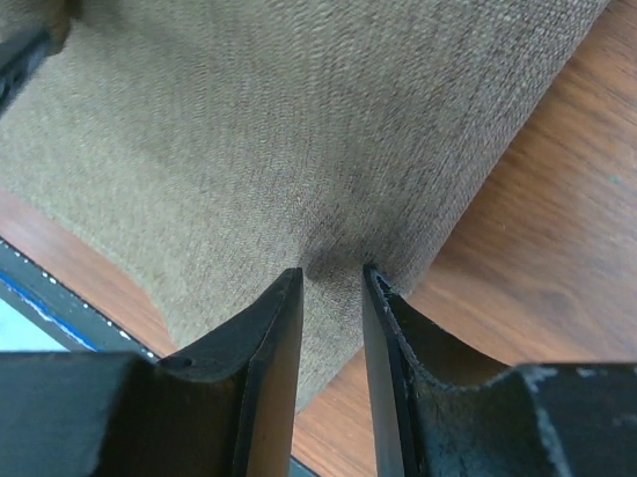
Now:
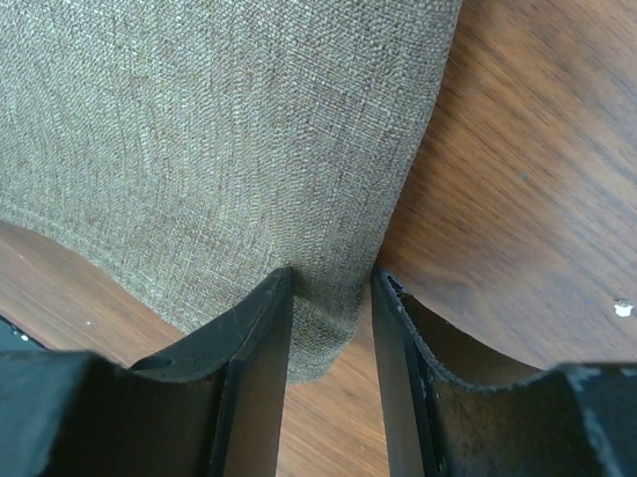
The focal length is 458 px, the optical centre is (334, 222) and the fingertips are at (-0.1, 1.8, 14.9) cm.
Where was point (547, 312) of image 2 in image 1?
out of view
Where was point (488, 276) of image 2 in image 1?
[585, 284]
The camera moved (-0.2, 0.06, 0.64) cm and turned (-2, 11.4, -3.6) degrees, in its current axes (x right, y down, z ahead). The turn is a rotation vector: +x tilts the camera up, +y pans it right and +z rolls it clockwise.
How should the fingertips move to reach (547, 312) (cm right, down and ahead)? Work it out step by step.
In image 1: out of view, so can't triangulate
Depth by eye: about 13.5 cm
Right of the camera = (x - centre x) * depth / focal length = (547 - 334) * 13.5 / 458 = 6.3 cm
Down from the camera = (y - centre y) * depth / focal length = (312 - 222) * 13.5 / 458 = 2.7 cm
From the fingertips = (right, down, depth) - fingertips = (6.3, 2.7, 13.5) - (-0.1, 1.8, 14.9) = (6.4, 0.9, -1.4) cm
Between the fingers? no
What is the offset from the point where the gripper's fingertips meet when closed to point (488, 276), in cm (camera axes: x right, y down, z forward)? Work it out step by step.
In image 1: (585, 284)
Lens distortion: small, but the parallax is too slight for a reliable depth
Depth by eye: about 13.4 cm
Right of the camera = (x - centre x) * depth / focal length = (488 - 334) * 13.4 / 458 = 4.5 cm
Down from the camera = (y - centre y) * depth / focal length = (276 - 222) * 13.4 / 458 = 1.6 cm
From the fingertips = (right, down, depth) - fingertips = (4.5, 1.6, 13.4) - (-0.1, 1.8, 14.9) = (4.6, -0.2, -1.5) cm
Between the fingers? maybe
